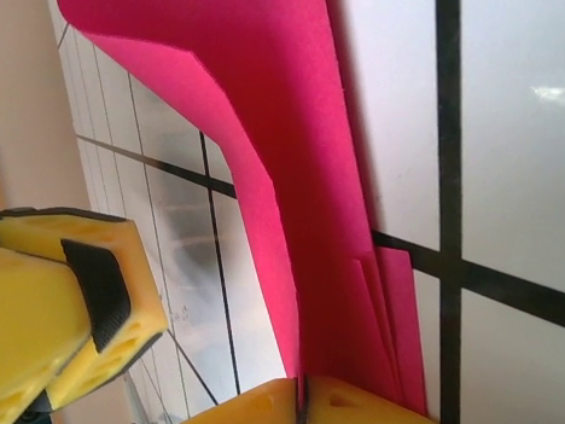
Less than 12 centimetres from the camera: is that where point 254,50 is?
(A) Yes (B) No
A
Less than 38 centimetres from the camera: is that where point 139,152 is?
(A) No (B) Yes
B
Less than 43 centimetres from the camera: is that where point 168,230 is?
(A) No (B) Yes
B
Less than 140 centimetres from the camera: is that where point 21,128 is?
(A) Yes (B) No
A
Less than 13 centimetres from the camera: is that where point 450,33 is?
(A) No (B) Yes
B
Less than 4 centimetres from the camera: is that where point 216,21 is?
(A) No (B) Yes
A
